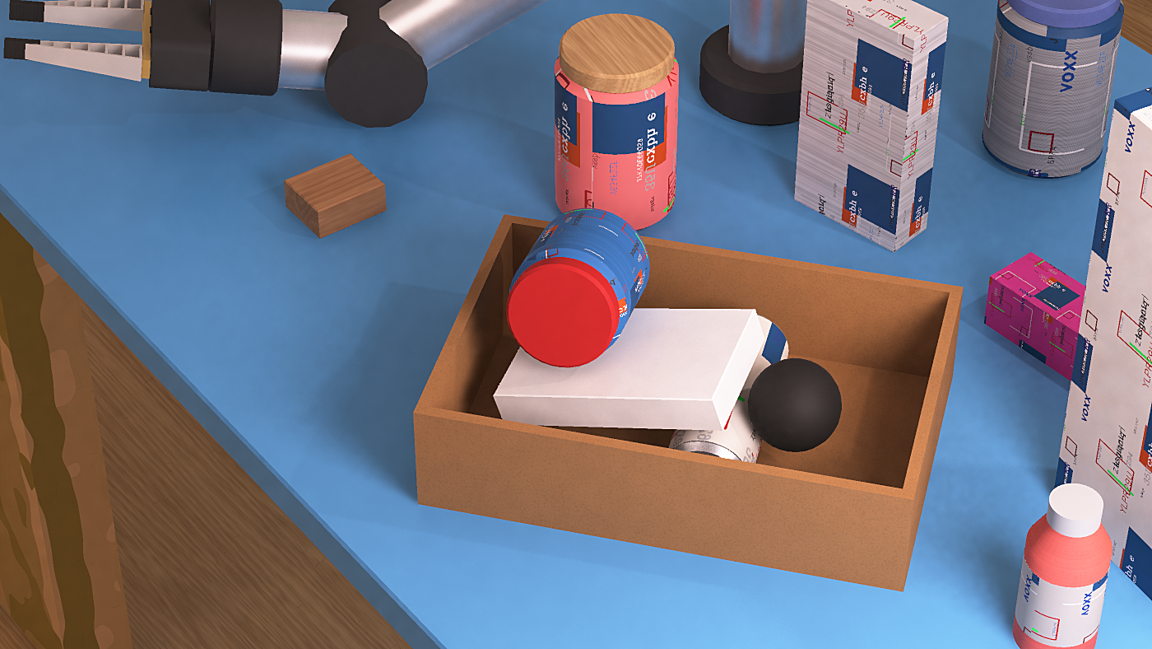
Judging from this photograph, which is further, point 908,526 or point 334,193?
point 334,193

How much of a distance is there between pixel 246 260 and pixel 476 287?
215mm

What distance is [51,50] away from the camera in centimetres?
187.0

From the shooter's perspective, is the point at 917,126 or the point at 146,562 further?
the point at 146,562

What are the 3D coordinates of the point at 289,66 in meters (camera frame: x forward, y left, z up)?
(1.915, 0.205, 0.184)

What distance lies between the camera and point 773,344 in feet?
5.533

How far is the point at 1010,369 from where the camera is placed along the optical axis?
5.714 feet

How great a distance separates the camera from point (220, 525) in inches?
114.47

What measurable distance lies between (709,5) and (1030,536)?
685 millimetres

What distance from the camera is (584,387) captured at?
162.4 centimetres

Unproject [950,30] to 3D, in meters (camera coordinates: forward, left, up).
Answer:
(2.044, -0.285, 0.223)

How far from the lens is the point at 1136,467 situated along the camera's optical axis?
155.0 centimetres

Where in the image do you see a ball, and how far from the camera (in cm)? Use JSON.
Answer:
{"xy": [794, 404], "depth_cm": 159.5}

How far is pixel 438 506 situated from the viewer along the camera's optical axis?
64.61 inches

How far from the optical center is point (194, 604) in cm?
281.5

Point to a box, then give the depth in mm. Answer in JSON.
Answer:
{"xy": [870, 114], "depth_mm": 1785}

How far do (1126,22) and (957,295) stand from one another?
208.2 centimetres

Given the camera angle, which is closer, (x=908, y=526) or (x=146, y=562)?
(x=908, y=526)

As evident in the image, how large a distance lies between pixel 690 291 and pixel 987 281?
217mm
